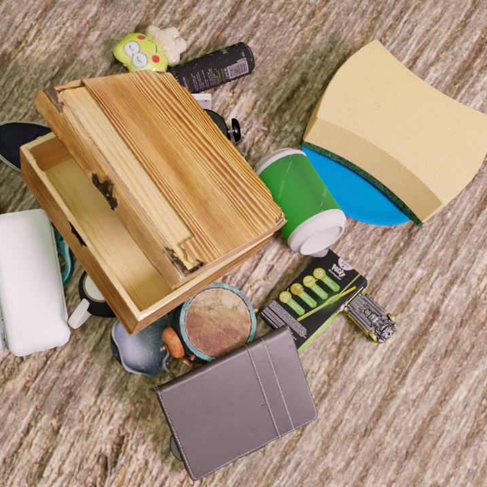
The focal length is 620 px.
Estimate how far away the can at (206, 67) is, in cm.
98.7
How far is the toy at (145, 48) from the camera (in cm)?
99.5
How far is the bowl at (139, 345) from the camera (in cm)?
90.6
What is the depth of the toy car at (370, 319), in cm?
94.4
